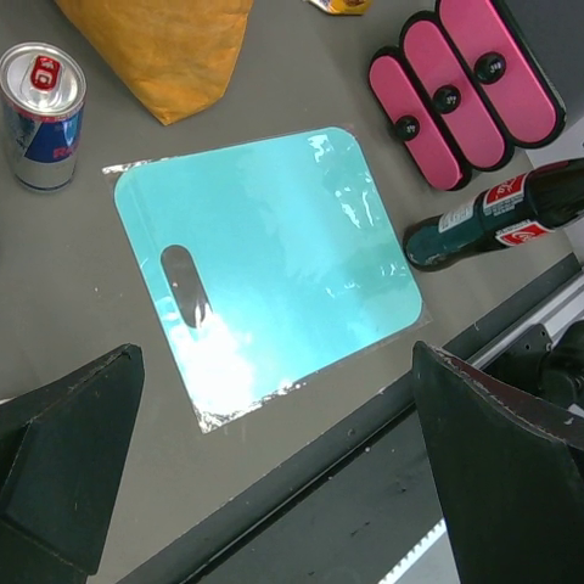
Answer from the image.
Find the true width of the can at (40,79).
~5.2 cm.
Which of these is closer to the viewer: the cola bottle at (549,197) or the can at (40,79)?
The can.
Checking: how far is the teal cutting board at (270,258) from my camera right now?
~49.9 cm.
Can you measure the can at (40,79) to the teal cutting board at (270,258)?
~26.5 cm.
